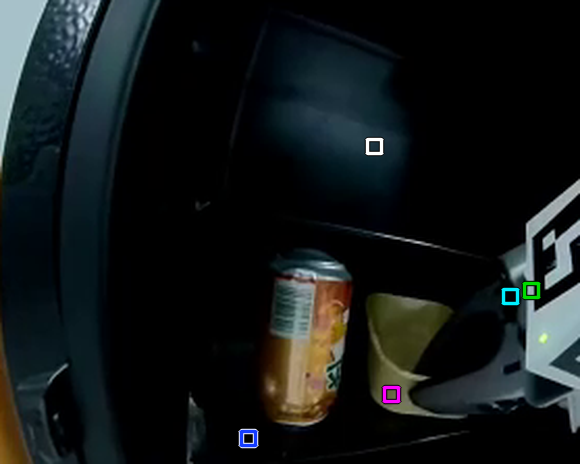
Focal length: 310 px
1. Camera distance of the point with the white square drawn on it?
about 42.1 cm
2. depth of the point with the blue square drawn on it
about 18.7 cm
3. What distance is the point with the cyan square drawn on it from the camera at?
about 16.1 cm
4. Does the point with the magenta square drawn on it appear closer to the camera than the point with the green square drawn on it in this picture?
no
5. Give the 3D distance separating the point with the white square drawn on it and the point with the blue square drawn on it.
about 37.2 cm
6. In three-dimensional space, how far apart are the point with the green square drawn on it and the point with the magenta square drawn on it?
about 15.6 cm
